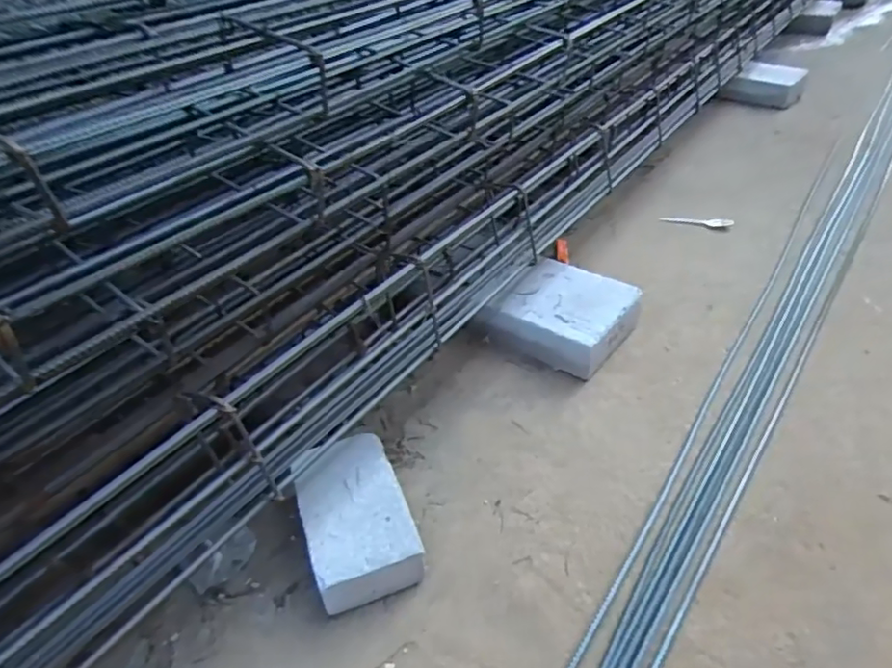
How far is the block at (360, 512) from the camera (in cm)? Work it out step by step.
Opposite edges: (332, 445), (385, 596)
Physical size parallel to the image plane ~ 20.6 cm
Size in the image = sqrt((385 - 332)**2 + (596 - 445)**2) = 160 px
Focal length ~ 570 px
Depth = focal length * physical size / size in the image = 570 * 20.6 / 160 = 73.4 cm
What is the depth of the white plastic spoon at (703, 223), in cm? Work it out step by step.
Opposite edges: (659, 220), (734, 222)
Physical size parallel to the image plane ~ 17.4 cm
Size in the image = sqrt((734 - 659)**2 + (222 - 220)**2) = 75 px
Depth = focal length * physical size / size in the image = 570 * 17.4 / 75 = 132.2 cm
